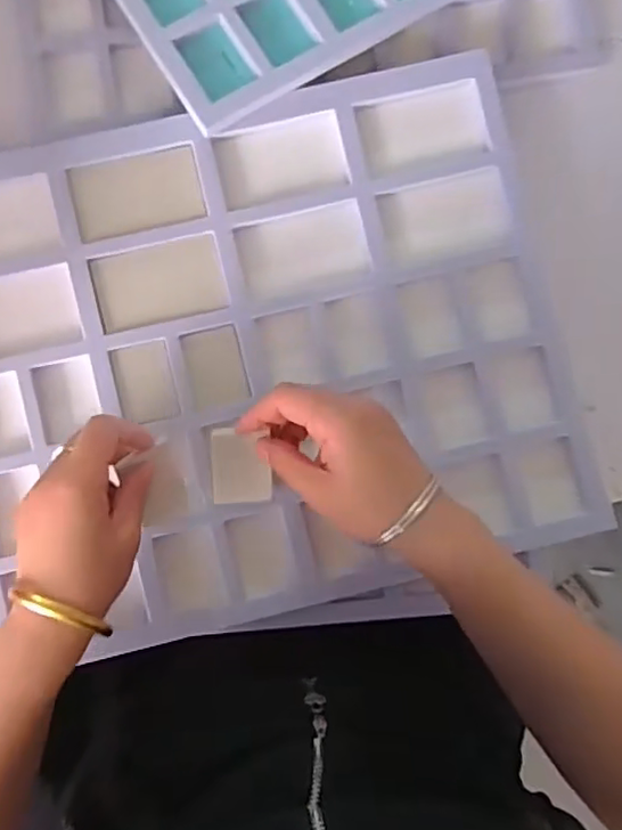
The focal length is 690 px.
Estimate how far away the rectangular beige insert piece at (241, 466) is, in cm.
45.6
